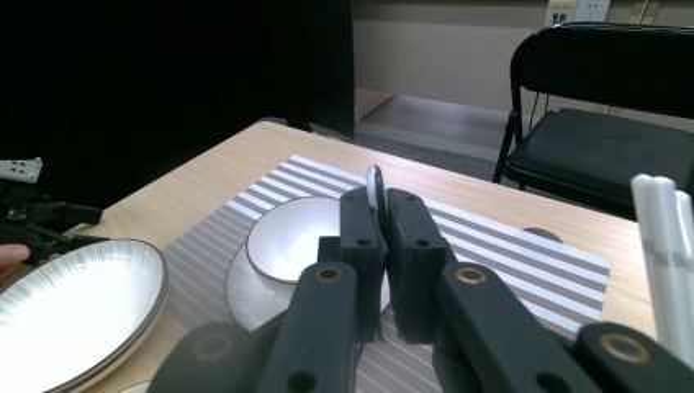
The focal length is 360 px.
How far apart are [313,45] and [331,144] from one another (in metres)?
1.04

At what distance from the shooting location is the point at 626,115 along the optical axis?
1.25 m

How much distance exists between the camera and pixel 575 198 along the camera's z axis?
0.85 m

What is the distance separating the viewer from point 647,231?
0.486 ft

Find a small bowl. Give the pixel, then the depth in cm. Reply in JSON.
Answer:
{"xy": [293, 238], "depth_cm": 37.0}

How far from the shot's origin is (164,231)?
18.99 inches

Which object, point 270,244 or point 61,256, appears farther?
point 61,256

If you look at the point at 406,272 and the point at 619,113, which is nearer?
the point at 406,272

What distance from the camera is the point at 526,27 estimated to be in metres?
1.29

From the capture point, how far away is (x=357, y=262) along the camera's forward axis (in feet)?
0.26

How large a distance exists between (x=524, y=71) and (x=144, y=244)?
81.5cm

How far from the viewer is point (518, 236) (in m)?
0.40

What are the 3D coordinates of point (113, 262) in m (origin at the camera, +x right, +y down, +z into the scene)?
(-0.272, 0.079, 0.414)

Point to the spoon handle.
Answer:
(375, 180)

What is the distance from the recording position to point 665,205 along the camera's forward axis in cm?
14.1

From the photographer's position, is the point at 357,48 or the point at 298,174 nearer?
the point at 298,174

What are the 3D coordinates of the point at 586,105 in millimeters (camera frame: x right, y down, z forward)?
(885, -330, 1297)

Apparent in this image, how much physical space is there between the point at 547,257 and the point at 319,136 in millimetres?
412

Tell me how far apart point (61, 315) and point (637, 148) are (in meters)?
1.18
